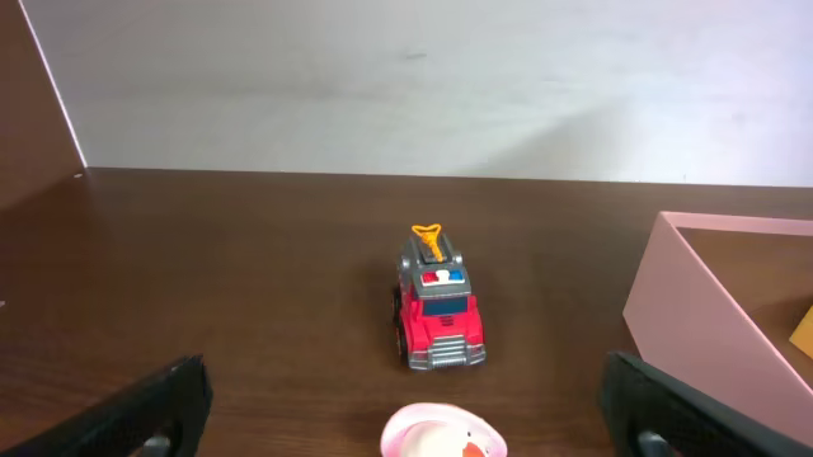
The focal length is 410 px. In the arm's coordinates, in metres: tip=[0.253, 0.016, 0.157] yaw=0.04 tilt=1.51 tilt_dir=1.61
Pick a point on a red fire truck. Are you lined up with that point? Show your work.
Red fire truck: at (436, 315)
Going straight down, the gripper lands: below the image
Error right in the image ≈ 0.022 m
Error up in the image ≈ 0.161 m
Image right, in the arm's axes = (cos(yaw), sin(yaw)) = (cos(0.04), sin(0.04)) = (0.999, 0.040)
Image up, in the arm's axes = (-sin(yaw), cos(yaw)) = (-0.040, 0.999)
Move = error right * image right + error up * image up = 0.022 * (0.999, 0.040) + 0.161 * (-0.040, 0.999) = (0.016, 0.162) m
Target = tip + move = (0.253, 0.016) + (0.016, 0.162) = (0.269, 0.178) m
Distance to move = sqrt(0.016^2 + 0.162^2) = 0.163 m
Lined up (within 0.02 m)? 0.163 >= 0.02, so no
